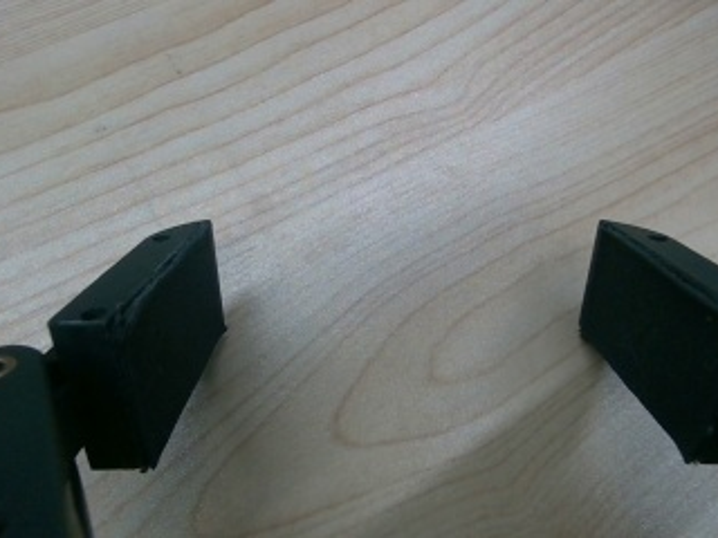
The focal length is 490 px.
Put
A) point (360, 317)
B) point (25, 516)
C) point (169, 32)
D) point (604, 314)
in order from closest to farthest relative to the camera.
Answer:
point (25, 516), point (604, 314), point (360, 317), point (169, 32)

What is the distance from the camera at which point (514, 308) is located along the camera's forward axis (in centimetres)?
11.1

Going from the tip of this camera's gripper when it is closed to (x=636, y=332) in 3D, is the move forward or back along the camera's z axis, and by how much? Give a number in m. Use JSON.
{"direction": "back", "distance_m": 0.027}

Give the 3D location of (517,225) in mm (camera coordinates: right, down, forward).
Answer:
(39, -11, 119)

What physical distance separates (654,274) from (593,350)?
0.039 metres

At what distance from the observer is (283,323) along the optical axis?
109 millimetres

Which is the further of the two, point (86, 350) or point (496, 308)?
point (496, 308)

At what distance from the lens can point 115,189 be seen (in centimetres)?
11.8

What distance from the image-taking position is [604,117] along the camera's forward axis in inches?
5.18

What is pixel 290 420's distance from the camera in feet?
0.334

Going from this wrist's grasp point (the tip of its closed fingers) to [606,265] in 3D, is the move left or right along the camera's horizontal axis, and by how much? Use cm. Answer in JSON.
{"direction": "right", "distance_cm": 3.6}

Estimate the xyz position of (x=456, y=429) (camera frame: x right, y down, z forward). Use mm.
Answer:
(21, 34, 101)

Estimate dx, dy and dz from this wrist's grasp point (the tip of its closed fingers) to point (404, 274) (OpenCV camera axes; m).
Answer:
(0.003, 0.006, 0.006)

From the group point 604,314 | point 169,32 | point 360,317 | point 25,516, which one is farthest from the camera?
point 169,32

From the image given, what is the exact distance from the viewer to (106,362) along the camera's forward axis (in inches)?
2.50

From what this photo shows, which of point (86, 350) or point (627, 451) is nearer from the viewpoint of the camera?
point (86, 350)

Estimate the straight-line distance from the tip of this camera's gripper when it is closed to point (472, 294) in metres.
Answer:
0.021

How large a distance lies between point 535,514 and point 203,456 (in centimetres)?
6.7

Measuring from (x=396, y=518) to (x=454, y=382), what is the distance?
0.030m

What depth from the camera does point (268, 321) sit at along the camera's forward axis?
0.109 meters

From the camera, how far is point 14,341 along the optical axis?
0.105 meters

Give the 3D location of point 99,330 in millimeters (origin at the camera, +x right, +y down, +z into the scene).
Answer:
(-33, 8, 62)

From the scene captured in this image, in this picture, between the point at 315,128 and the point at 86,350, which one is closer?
the point at 86,350

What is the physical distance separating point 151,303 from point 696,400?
3.12 inches

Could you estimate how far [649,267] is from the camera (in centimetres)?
7.5

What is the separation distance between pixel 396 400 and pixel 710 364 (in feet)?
0.190

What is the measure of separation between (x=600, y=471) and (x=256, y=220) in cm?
9.3
